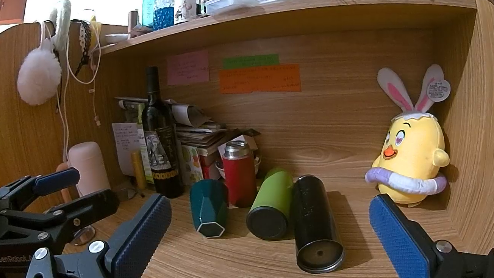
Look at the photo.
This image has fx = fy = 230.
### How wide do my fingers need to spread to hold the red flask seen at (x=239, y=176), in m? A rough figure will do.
It's about 0.06 m across.

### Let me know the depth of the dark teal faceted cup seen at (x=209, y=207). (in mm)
I'd say 361 mm.

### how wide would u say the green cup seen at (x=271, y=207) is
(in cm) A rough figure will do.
About 6 cm, judging by the image.

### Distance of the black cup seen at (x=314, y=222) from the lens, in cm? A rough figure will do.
Close to 30 cm.

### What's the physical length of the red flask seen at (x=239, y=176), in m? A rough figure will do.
Estimated 0.14 m.

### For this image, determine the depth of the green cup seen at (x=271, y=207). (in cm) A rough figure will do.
Close to 34 cm.

